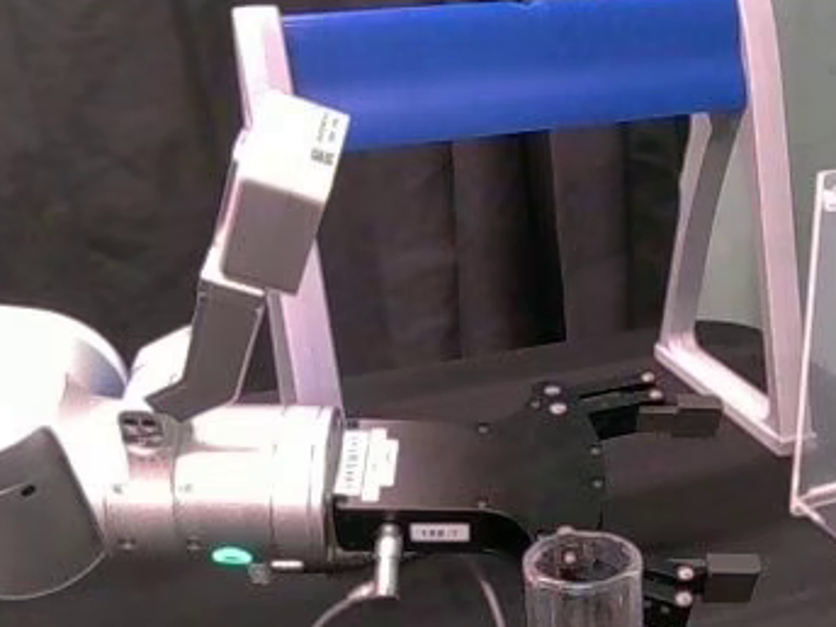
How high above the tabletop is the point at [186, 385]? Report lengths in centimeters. It's 17.5 centimeters up.
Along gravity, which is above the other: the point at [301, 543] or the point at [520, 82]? The point at [520, 82] is higher.
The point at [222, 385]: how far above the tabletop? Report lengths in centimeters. Its height is 17.3 centimeters.
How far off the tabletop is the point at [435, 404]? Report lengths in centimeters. It's 0.0 centimeters up.
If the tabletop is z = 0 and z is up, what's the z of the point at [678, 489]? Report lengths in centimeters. Its height is 0.0 centimeters.
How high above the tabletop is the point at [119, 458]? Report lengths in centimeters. Its height is 14.2 centimeters.
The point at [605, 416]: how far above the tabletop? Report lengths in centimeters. Its height is 12.3 centimeters.
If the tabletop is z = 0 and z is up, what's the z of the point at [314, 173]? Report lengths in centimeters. It's 24.5 centimeters up.
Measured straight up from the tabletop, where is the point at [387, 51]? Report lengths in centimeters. Its height is 24.9 centimeters.
